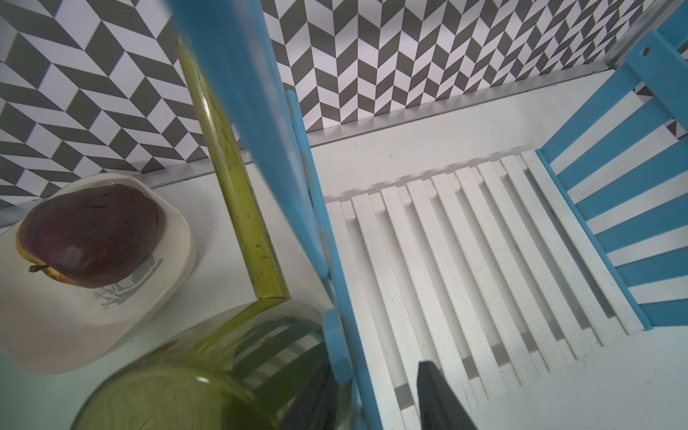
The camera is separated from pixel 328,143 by 32.5 centimetres.
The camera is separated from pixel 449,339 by 23.7 centimetres.
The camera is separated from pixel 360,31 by 24.1 centimetres.
